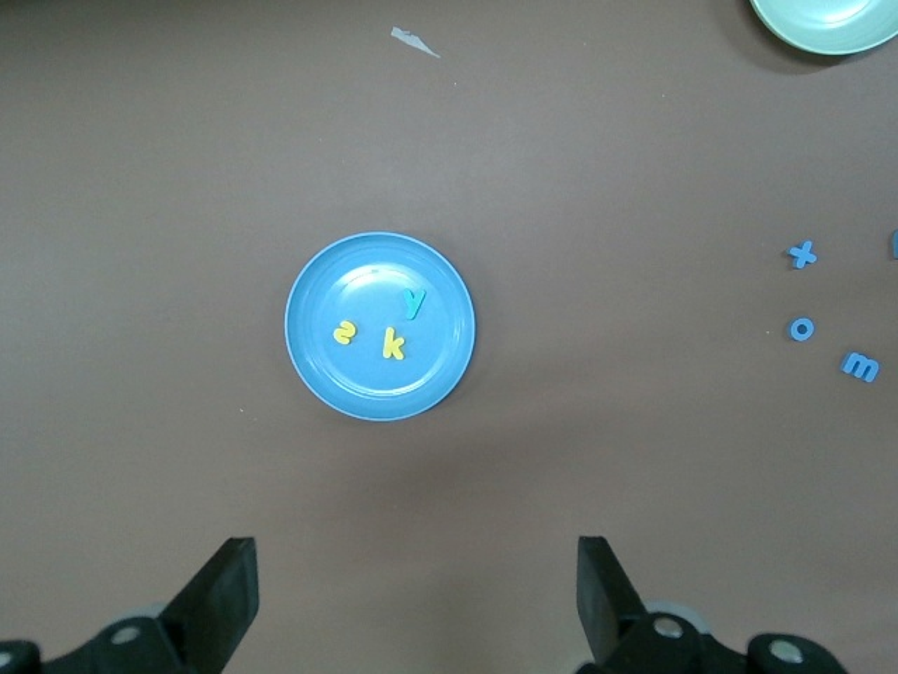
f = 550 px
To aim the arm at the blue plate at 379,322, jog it 2.7 in left and 1.9 in up.
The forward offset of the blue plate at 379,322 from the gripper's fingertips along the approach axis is 16.6 in.
